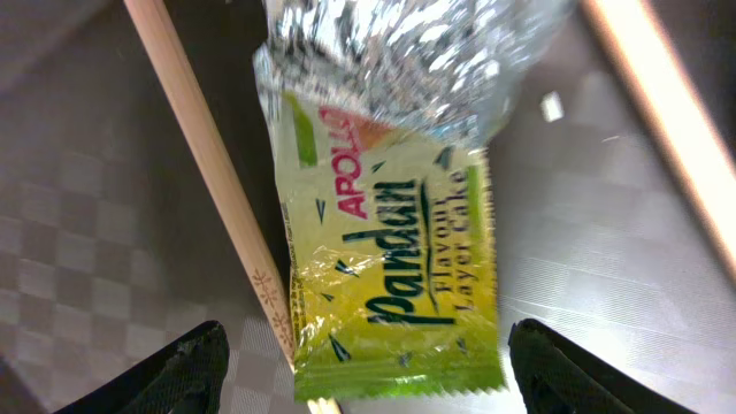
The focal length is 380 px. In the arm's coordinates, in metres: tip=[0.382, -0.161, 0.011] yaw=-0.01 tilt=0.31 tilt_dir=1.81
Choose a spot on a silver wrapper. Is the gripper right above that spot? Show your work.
Silver wrapper: pixel (418, 63)
Going straight down, the gripper lands at: (366, 339)
Offset right in the image ≈ 0.011 m
Offset up in the image ≈ 0.066 m
Image right, in the arm's axes = (cos(yaw), sin(yaw)) = (cos(-0.01), sin(-0.01)) = (1.000, -0.010)
Image up, in the arm's axes = (-sin(yaw), cos(yaw)) = (0.010, 1.000)
Move = offset right × image right + offset up × image up = 0.011 × (1.000, -0.010) + 0.066 × (0.010, 1.000) = (0.012, 0.066) m
New position = tip + move = (0.382, -0.161) + (0.012, 0.066) = (0.394, -0.095) m
Distance to move = √(0.012² + 0.066²) = 0.067 m
Lined up (within 0.02 m)? 0.067 ≥ 0.02, so no
